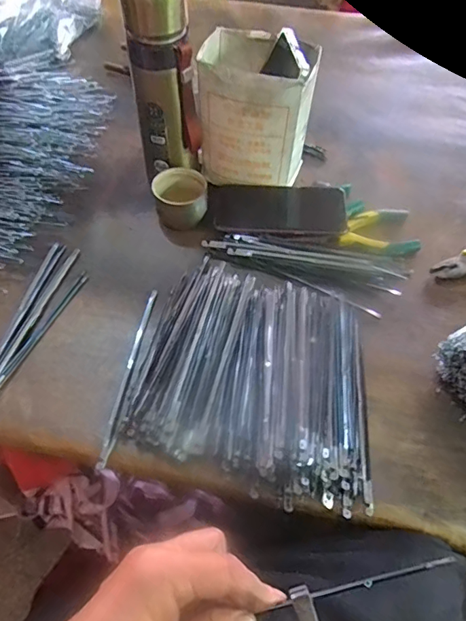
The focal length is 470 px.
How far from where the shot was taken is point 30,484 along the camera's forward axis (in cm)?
79.5

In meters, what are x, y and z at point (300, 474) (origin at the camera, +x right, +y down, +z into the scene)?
(0.055, 0.133, 0.385)

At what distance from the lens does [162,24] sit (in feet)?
1.51

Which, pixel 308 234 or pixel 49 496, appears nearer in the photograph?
pixel 308 234

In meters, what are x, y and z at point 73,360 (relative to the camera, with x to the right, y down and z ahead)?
(-0.160, 0.050, 0.473)

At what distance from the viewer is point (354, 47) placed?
839 mm

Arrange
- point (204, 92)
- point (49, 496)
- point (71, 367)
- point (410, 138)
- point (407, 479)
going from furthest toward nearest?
point (49, 496), point (410, 138), point (204, 92), point (71, 367), point (407, 479)

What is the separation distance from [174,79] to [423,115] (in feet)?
1.38

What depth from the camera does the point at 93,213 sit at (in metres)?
0.59

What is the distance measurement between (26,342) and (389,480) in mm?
369

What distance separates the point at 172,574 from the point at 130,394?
232 millimetres

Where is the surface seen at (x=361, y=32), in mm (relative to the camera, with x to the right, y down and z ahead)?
(232, -504, 859)

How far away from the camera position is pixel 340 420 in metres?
0.42

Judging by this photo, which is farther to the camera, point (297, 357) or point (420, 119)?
point (420, 119)

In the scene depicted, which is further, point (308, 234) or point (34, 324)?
point (308, 234)

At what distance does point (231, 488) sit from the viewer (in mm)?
404

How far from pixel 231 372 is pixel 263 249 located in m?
0.17

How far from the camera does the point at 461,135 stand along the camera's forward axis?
69.0cm

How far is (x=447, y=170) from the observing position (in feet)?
2.12

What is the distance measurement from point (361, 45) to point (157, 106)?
1.673ft

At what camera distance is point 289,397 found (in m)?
0.42

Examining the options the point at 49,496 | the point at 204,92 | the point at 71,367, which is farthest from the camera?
the point at 49,496

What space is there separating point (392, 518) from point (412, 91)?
66.3 cm
